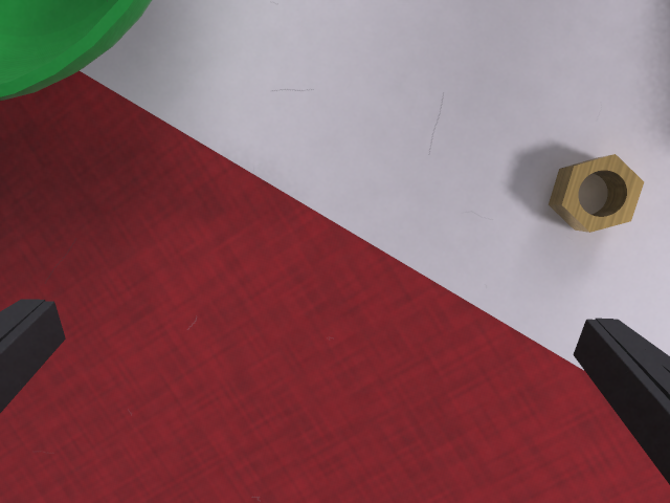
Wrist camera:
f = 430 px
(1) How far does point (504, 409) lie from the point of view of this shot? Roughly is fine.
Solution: roughly 14 centimeters
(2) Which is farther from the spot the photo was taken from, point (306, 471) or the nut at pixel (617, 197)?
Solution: point (306, 471)
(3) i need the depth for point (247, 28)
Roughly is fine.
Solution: roughly 13 centimeters
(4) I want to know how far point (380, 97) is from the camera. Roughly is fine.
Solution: roughly 13 centimeters
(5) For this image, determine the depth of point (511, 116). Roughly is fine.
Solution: roughly 13 centimeters
